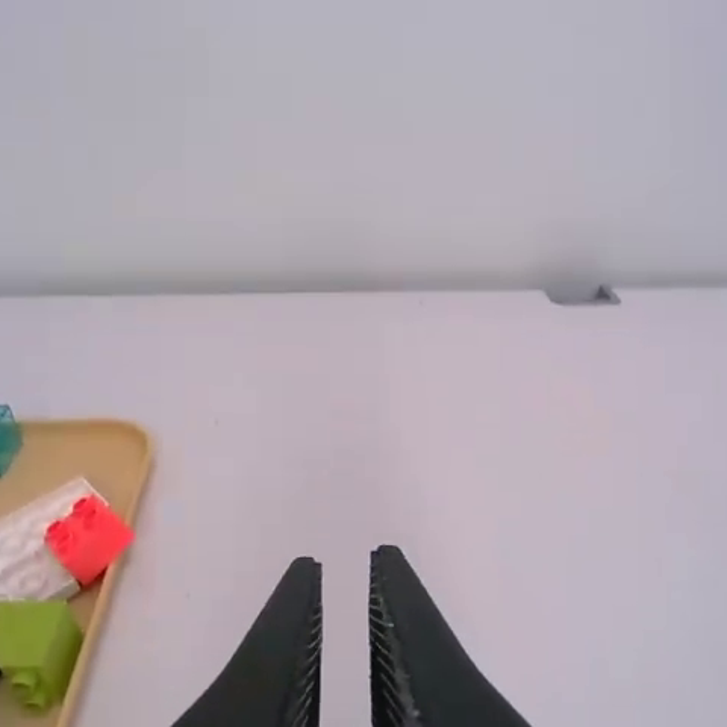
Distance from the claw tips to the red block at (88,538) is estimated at 9.4 in.
